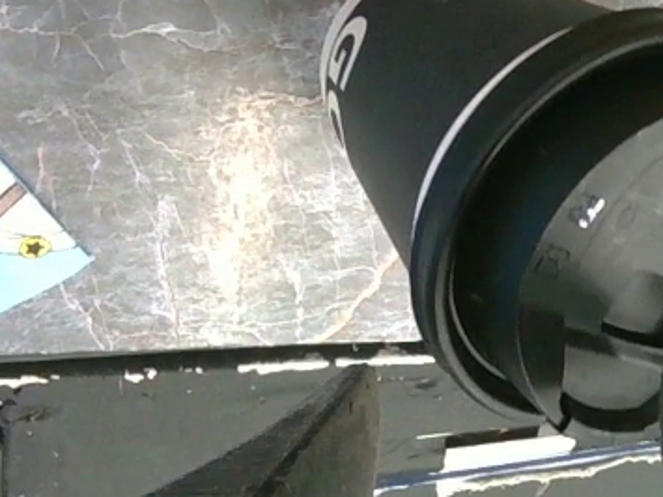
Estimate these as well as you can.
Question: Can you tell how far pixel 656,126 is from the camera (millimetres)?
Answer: Roughly 119 mm.

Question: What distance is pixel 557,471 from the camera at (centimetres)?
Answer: Approximately 35.5 cm.

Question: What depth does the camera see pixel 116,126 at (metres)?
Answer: It's roughly 0.224 m from the lens.

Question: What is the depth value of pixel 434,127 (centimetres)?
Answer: Around 14.5 cm.

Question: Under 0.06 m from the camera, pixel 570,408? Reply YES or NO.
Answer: NO.

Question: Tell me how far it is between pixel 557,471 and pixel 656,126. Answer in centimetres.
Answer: Straight line: 27.1 cm.

